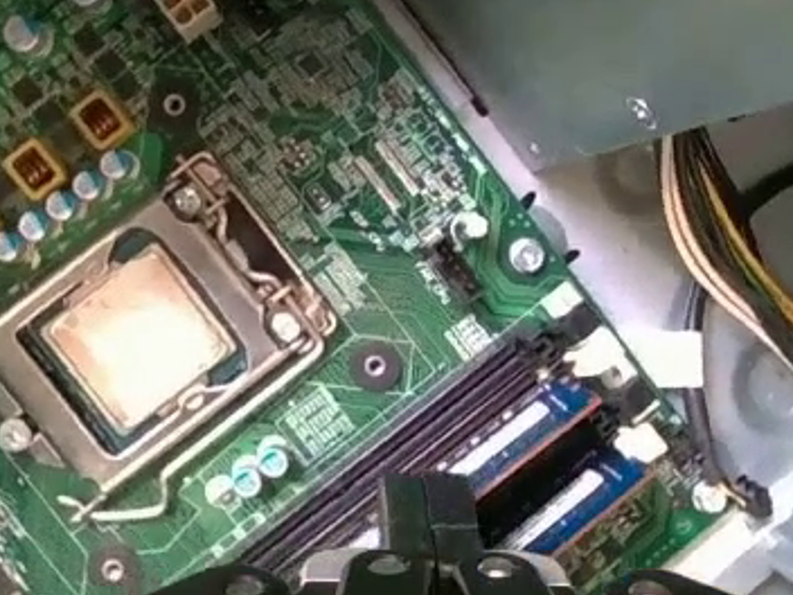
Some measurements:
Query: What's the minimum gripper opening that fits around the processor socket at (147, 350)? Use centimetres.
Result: 6.8 centimeters
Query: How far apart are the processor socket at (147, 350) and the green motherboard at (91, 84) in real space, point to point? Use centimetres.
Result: 6.1 centimeters
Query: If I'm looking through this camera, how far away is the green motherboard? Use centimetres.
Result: 20.1 centimeters
